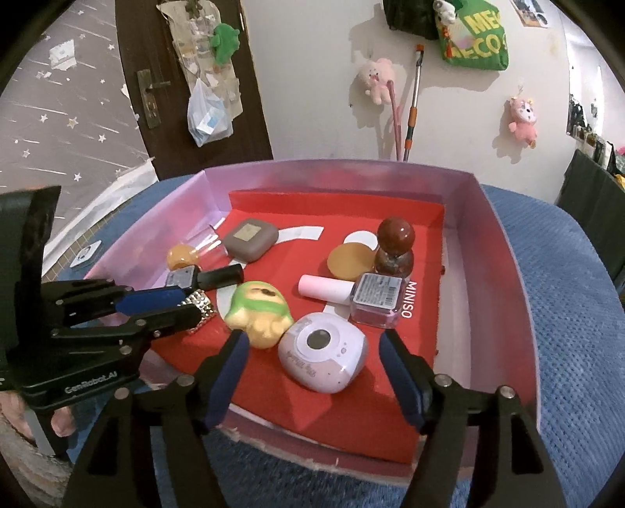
Q1. Point to a lilac round camera-shaped case, then give the depth in cm.
A1. (324, 352), 12.4 centimetres

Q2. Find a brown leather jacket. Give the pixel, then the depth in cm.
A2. Brown leather jacket not visible

